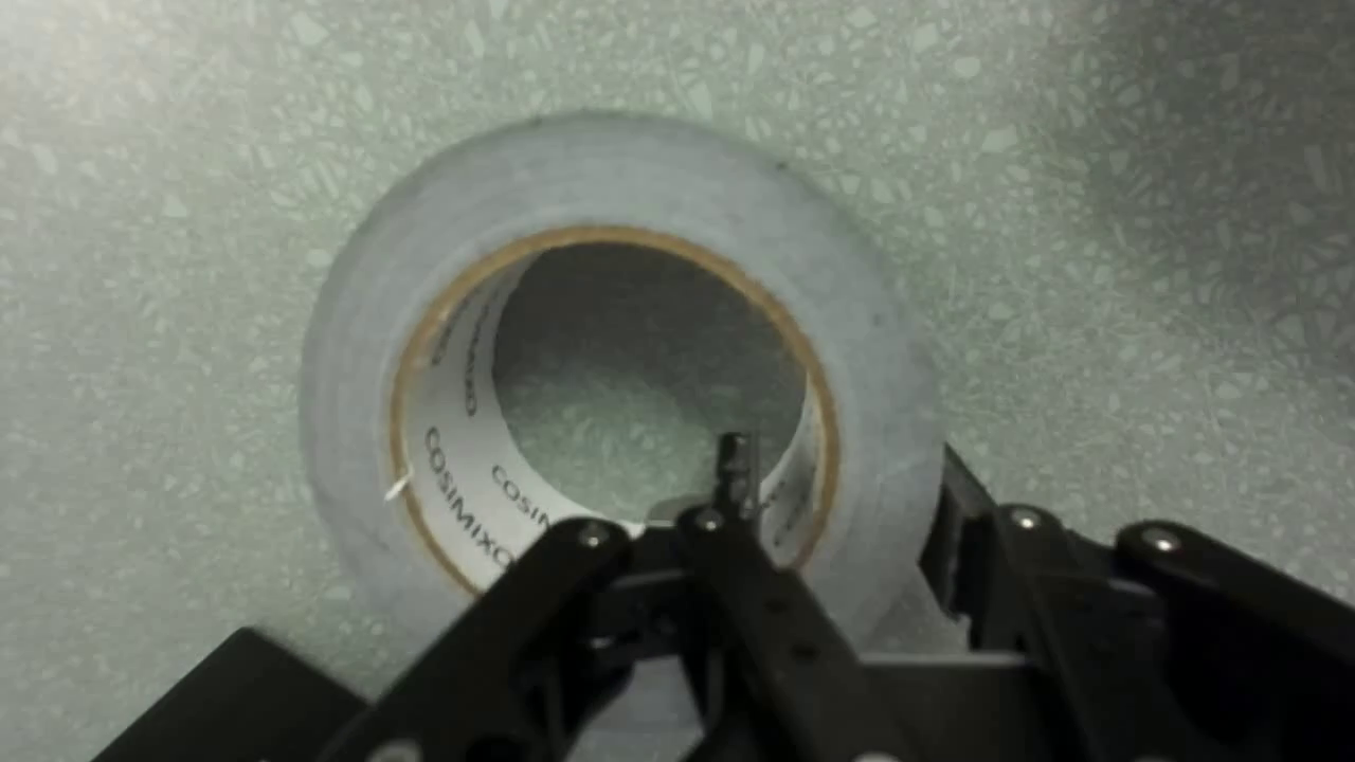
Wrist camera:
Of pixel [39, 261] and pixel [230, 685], pixel [230, 685] is higher.
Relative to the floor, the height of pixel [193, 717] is 3.3 centimetres.
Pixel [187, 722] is 3.5 centimetres above the floor.
